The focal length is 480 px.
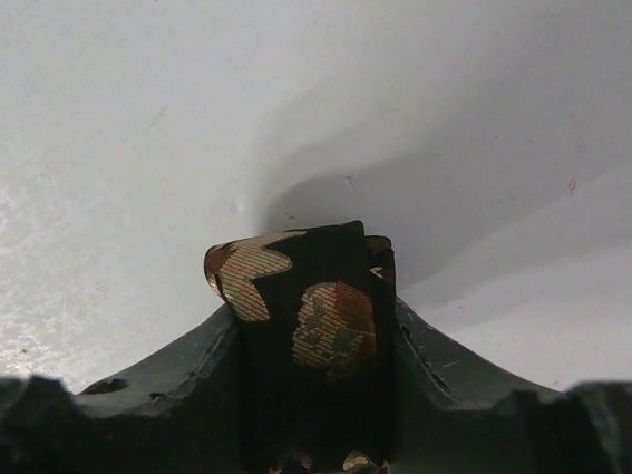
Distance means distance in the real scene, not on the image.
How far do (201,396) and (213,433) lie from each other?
0.012 metres

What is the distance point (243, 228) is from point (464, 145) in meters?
0.067

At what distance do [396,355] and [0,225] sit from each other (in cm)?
12.1

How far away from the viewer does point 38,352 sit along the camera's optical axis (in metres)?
0.158

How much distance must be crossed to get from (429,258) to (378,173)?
0.104ft

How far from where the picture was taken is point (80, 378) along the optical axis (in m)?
0.163

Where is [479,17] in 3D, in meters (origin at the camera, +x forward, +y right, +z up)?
(0.120, 0.041, 0.055)

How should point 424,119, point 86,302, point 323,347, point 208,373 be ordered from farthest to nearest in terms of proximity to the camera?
point 86,302 > point 424,119 > point 323,347 > point 208,373

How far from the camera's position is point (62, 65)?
123 millimetres

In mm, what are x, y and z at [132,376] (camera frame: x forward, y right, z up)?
(80, -31, -23)

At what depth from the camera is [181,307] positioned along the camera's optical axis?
15.2 cm

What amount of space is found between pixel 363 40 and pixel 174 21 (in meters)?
0.048

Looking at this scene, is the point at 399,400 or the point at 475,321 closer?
the point at 399,400

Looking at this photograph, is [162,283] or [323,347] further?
[162,283]

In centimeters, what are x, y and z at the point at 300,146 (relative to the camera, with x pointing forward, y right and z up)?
(13.2, -0.4, 2.5)

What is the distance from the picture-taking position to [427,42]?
12.2 cm

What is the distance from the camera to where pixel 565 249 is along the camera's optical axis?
14.6 cm

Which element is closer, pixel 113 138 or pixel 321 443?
pixel 321 443

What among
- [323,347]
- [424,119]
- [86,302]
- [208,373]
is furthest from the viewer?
[86,302]

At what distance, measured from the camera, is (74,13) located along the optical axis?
0.118 meters

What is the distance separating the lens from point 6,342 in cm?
15.7

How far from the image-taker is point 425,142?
132 mm

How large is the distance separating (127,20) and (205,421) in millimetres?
98
